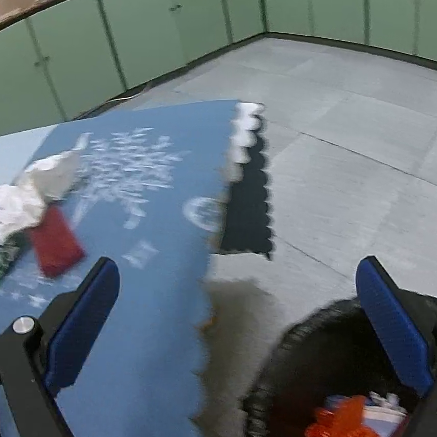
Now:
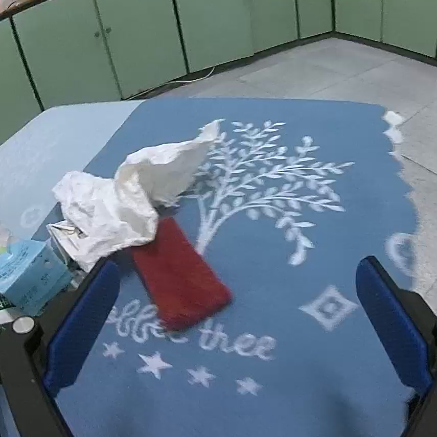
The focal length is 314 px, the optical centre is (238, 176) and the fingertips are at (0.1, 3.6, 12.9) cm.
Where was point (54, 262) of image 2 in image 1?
out of view
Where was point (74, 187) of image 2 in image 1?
out of view
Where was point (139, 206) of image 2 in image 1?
[33, 200]
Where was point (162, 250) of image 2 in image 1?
[47, 227]
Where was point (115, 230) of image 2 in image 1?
[17, 217]
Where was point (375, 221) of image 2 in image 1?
[189, 191]
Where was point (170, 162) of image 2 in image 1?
[53, 168]
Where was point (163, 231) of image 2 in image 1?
[50, 215]
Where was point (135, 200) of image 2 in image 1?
[30, 196]
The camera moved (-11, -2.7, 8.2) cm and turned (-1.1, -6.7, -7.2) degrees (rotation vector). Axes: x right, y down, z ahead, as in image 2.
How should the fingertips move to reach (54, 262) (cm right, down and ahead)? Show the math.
Match in image 1: out of view, so can't triangulate
Depth ≈ 17.4 cm
Right of the camera ≈ -12.0 cm
Down from the camera ≈ 5.6 cm
From the fingertips = (right, down, depth) - fingertips = (-12.0, 5.6, 17.4) - (0.1, 3.6, 12.9) = (-12.1, 2.0, 4.5) cm
Between the fingers? no
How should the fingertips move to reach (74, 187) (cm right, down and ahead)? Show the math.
Match in image 1: out of view, so can't triangulate
Depth ≈ 24.4 cm
Right of the camera ≈ -14.2 cm
Down from the camera ≈ 0.9 cm
From the fingertips = (right, down, depth) - fingertips = (-14.2, 0.9, 24.4) - (0.1, 3.6, 12.9) = (-14.3, -2.7, 11.5) cm
Between the fingers? no
